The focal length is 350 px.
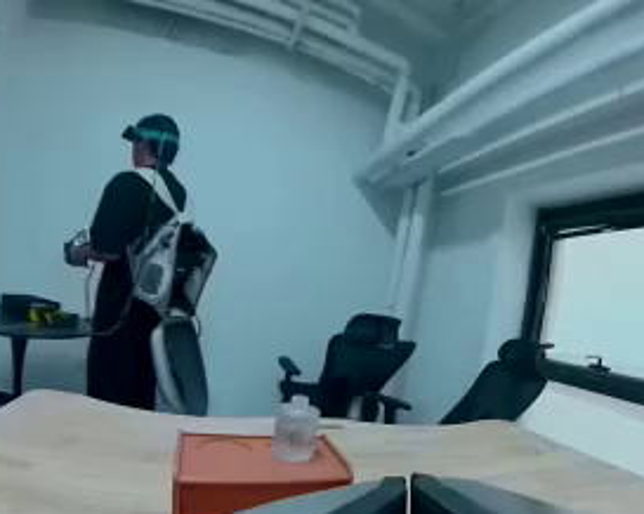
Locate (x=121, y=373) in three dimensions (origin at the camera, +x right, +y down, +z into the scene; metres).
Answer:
(-0.796, 0.432, 1.303)

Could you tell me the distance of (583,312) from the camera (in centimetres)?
142.3

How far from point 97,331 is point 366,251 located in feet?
5.936

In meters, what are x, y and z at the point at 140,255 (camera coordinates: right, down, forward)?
(-0.675, -0.014, 1.305)

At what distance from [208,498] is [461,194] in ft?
7.175

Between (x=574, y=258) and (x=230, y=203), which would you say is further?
(x=230, y=203)

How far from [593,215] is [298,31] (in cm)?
206.9

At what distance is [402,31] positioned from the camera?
2.533 m

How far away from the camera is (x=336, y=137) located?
2.620 m

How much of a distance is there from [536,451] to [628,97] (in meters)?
1.292

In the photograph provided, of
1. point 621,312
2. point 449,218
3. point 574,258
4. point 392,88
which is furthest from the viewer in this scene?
point 392,88

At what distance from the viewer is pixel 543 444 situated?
796mm

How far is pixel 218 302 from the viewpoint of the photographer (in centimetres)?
229.1

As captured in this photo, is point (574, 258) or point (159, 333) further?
point (574, 258)

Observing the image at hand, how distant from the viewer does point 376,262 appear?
263.2cm

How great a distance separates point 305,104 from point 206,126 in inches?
28.10

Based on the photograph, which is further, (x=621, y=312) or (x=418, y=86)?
(x=418, y=86)

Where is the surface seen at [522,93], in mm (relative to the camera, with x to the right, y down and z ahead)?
(793, -706, 1278)

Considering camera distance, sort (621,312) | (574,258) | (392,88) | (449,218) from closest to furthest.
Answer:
(621,312)
(574,258)
(449,218)
(392,88)

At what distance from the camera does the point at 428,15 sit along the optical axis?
7.821 feet

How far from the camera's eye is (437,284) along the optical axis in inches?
85.51

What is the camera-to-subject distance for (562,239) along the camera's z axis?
164.4 cm

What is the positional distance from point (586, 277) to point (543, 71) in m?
1.003
